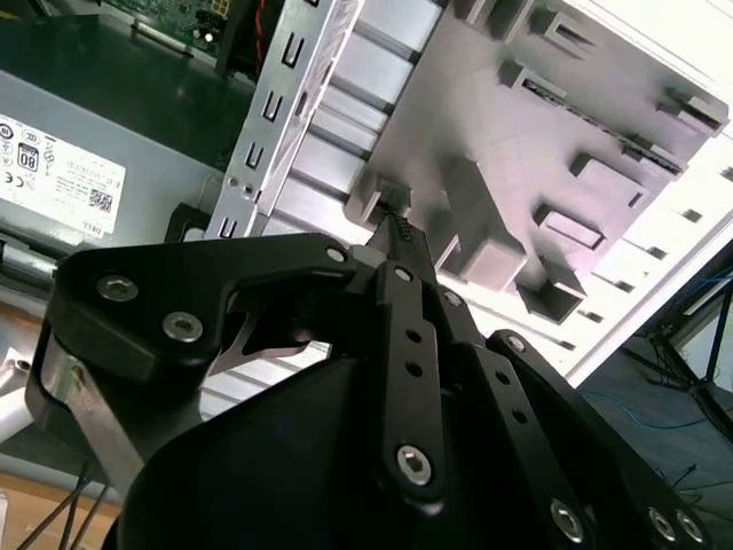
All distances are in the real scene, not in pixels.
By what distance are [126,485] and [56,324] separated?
28mm

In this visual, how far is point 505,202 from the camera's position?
0.365 metres

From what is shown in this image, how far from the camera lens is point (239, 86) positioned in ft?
1.033

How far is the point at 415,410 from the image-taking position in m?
0.075

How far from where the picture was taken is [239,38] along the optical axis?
0.176 meters

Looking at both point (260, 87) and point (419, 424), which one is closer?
point (419, 424)

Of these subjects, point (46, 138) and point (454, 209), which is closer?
point (46, 138)

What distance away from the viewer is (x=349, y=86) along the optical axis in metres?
0.331

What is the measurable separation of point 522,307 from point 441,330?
339 mm

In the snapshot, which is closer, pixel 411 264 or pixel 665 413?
pixel 411 264

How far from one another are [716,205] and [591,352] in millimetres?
171

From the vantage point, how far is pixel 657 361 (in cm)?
135.8

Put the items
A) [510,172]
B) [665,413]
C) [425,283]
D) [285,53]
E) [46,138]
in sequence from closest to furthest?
[425,283] < [285,53] < [46,138] < [510,172] < [665,413]

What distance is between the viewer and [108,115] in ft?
0.645

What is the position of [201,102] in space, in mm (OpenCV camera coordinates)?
(-94, -97, 259)

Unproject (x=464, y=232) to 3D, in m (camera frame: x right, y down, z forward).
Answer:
(0.059, -0.023, 0.272)

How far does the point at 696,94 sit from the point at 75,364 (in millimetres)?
398

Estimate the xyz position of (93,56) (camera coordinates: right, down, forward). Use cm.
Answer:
(-14.6, -11.5, 24.1)

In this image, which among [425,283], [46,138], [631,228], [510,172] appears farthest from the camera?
[631,228]

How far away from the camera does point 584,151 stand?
13.44 inches

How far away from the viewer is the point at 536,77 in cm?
29.4

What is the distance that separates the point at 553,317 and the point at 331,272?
32.2cm

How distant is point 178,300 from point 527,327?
0.411 m
